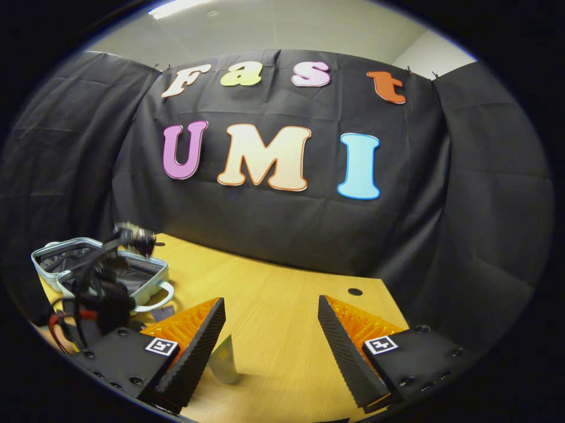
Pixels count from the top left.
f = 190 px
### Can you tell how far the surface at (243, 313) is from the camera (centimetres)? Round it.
42cm

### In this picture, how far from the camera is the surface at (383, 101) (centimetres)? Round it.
69cm

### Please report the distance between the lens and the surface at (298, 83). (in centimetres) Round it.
75cm

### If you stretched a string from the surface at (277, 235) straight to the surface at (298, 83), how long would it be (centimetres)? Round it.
86cm

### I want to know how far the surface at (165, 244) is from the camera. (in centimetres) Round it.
73cm

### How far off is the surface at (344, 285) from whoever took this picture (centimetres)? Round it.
63cm

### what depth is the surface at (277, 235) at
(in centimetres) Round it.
76cm

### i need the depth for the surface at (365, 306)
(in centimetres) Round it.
49cm

